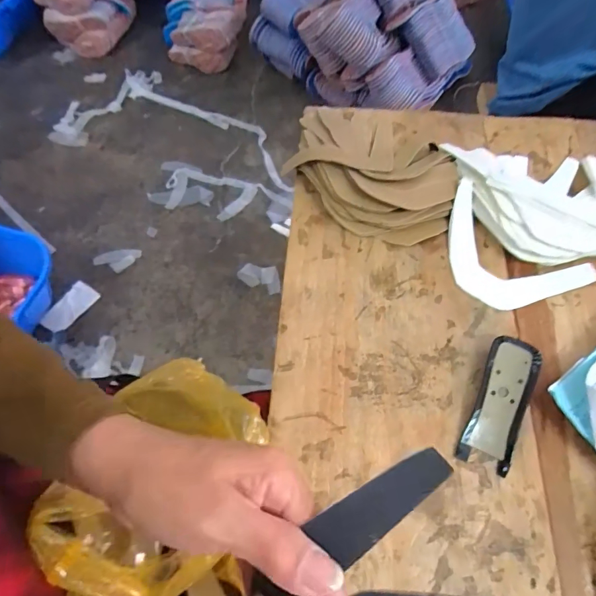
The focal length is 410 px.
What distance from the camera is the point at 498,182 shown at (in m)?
0.433

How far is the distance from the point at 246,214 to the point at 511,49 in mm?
862

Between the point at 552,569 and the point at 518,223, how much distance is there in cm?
31.5

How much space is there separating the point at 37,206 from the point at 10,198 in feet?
0.353

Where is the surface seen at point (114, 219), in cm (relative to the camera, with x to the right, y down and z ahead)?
(-58.6, -24.9, 141.1)

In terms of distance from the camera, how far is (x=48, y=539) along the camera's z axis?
0.866 feet

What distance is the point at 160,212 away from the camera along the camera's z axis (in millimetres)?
1387

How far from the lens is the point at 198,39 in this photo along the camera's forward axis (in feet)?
5.530

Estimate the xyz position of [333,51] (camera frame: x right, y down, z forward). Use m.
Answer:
(0.130, -0.851, 1.457)

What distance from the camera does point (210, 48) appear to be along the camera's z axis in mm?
1655

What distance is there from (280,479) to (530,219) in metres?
0.378

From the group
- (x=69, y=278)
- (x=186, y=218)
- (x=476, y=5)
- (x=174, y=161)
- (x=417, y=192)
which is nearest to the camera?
(x=417, y=192)

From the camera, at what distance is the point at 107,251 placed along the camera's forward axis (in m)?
1.316

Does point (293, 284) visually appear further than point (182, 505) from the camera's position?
Yes

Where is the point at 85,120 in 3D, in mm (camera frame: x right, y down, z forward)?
(-775, -652, 1635)

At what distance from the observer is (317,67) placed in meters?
1.630

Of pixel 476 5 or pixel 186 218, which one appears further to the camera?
pixel 476 5

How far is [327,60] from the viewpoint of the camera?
152.1cm

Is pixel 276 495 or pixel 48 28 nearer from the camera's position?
pixel 276 495

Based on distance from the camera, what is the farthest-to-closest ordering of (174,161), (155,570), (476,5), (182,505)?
(476,5) > (174,161) > (155,570) > (182,505)

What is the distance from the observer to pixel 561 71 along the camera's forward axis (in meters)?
0.703

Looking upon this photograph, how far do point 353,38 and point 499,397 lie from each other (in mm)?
1467

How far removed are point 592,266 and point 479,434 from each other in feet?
0.754
